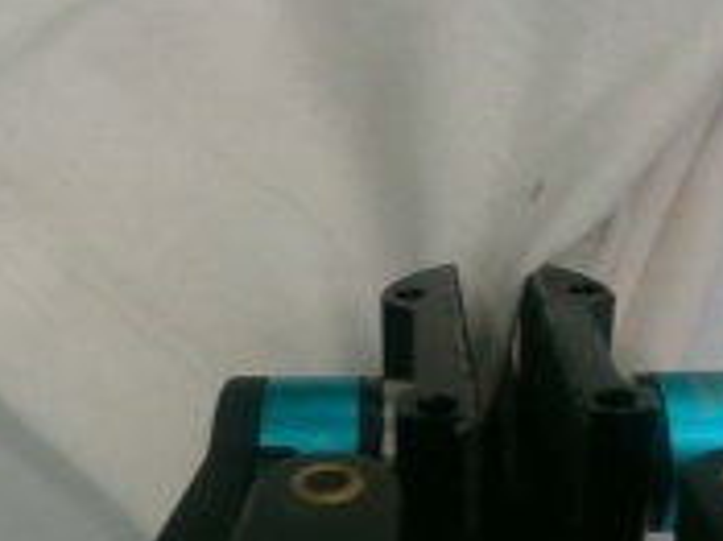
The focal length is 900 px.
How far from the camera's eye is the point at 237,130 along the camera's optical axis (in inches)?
6.37

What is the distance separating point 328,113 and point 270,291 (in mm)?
39

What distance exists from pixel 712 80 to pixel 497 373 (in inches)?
2.33

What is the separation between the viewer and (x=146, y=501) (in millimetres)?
111

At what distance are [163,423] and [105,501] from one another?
1.3cm

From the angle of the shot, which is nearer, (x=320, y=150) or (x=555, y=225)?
(x=555, y=225)

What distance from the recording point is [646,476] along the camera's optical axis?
0.255 feet

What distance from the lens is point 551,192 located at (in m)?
0.125

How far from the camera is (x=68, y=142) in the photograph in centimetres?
16.2

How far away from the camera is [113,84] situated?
171mm

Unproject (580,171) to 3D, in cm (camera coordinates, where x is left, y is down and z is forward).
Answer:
(-3.0, -1.4, 12.5)

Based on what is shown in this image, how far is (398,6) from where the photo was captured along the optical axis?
16.3 cm

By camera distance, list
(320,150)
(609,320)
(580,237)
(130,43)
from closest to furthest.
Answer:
(609,320) < (580,237) < (320,150) < (130,43)

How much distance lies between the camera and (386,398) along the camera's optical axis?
8.8 centimetres

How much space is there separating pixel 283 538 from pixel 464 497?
2.1 centimetres

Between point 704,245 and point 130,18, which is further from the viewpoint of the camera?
point 130,18

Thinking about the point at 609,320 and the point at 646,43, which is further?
the point at 646,43

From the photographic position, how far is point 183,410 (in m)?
0.122

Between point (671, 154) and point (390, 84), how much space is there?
0.049m

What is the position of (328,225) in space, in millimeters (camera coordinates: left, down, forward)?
(5, -7, 141)

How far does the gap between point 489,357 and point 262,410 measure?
31 mm

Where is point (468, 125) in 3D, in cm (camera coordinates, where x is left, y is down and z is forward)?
(-1.7, -2.2, 13.9)

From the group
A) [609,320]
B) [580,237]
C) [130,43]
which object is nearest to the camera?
[609,320]
